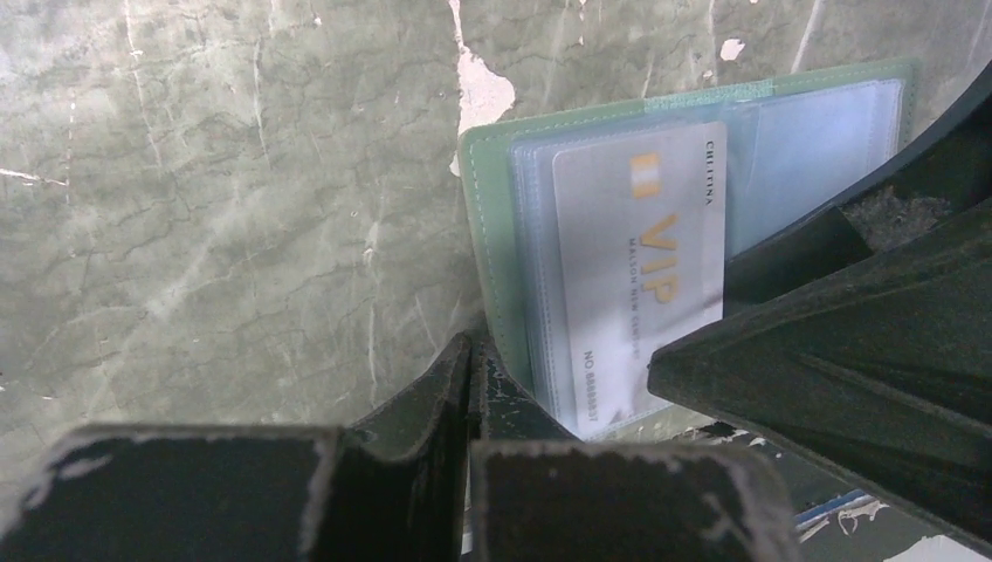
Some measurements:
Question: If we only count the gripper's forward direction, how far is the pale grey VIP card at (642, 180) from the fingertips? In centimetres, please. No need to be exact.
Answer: Counting only the direction the gripper points, the pale grey VIP card at (642, 180) is ahead of the jaw tips by 3 cm.

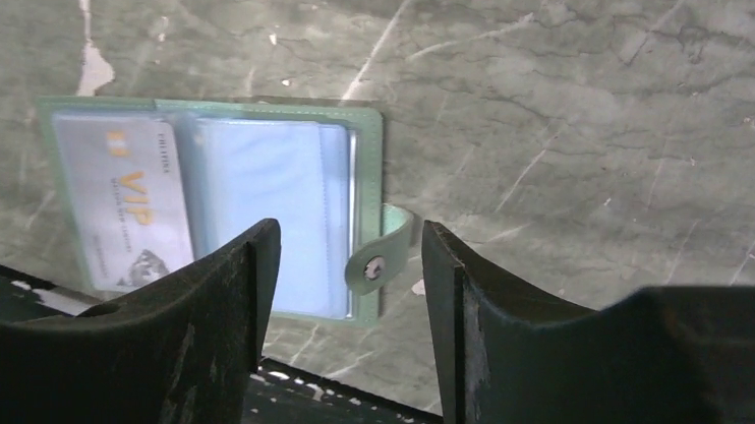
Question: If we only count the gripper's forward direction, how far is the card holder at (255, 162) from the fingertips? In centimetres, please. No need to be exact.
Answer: Counting only the direction the gripper points, the card holder at (255, 162) is ahead of the jaw tips by 4 cm.

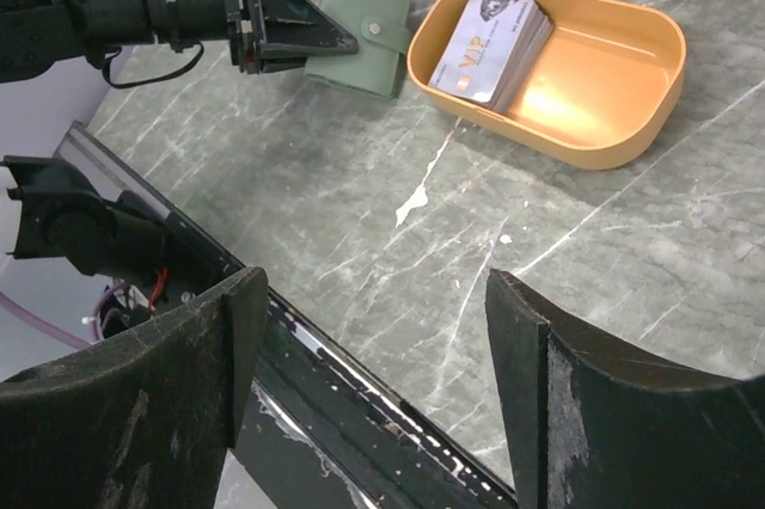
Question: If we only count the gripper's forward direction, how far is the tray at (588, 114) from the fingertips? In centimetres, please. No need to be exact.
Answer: Counting only the direction the gripper points, the tray at (588, 114) is ahead of the jaw tips by 21 cm.

